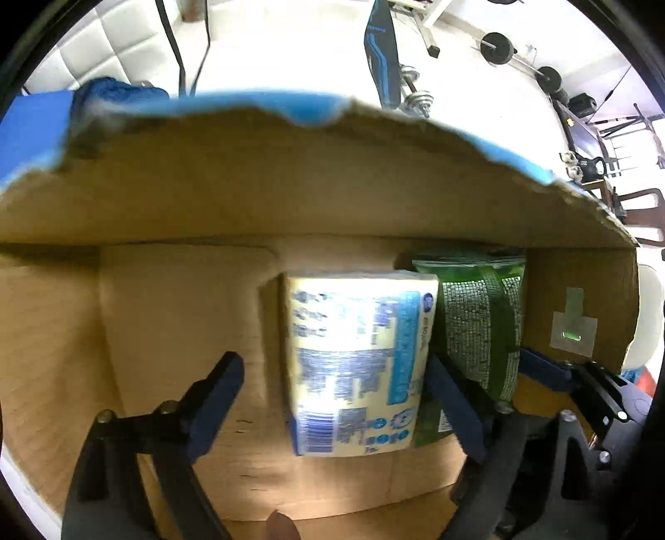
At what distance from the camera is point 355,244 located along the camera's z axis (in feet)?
0.434

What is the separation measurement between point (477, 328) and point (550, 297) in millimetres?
93

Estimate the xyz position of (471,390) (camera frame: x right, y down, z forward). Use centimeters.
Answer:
(4.6, 3.7, 7.1)

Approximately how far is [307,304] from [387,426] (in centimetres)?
7.5

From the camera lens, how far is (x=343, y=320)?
0.330 feet

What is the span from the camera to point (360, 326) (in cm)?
10.1

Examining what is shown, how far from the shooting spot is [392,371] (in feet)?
0.347

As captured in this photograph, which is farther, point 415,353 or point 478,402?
point 415,353

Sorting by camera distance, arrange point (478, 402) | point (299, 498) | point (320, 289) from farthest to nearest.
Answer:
point (299, 498)
point (320, 289)
point (478, 402)

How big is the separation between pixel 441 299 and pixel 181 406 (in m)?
0.121

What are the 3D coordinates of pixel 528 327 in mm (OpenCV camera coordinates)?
(159, 38, 162)

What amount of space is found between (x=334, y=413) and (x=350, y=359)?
0.029 meters

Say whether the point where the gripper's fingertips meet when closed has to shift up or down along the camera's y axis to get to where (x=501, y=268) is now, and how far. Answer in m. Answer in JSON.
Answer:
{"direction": "up", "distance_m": 0.043}

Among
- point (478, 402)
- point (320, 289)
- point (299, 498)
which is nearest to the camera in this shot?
point (478, 402)

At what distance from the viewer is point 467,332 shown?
0.117 meters

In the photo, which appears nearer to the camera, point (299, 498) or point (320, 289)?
point (320, 289)

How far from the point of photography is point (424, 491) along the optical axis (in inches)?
6.55

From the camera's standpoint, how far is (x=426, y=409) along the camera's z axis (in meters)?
0.113

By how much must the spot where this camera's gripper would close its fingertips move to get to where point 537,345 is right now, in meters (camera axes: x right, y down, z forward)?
(0.163, 0.016, 0.020)

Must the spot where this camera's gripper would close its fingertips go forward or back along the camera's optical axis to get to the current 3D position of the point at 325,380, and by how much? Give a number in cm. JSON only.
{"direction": "back", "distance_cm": 2.7}

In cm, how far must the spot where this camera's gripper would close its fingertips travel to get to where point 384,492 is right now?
15.7

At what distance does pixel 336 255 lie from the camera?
132 mm

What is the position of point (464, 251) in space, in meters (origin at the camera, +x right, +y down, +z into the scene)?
(0.074, -0.017, 0.131)

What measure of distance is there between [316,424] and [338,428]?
0.011 meters

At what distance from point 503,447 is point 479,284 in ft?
0.298

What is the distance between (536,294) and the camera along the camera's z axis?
155 mm

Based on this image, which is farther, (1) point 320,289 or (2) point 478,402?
(1) point 320,289
